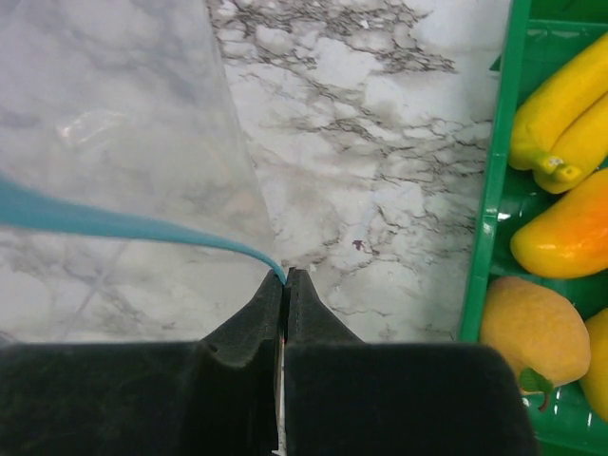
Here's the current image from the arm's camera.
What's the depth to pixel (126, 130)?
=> ~37 centimeters.
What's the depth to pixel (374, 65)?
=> ~33 centimeters.
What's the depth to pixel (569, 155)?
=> ~26 centimeters.
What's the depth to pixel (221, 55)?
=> ~35 centimeters.
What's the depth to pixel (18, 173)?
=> ~39 centimeters.
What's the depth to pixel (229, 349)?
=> ~7 centimeters.
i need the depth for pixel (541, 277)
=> ~30 centimeters.
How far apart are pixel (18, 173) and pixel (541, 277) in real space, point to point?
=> ~51 centimeters.
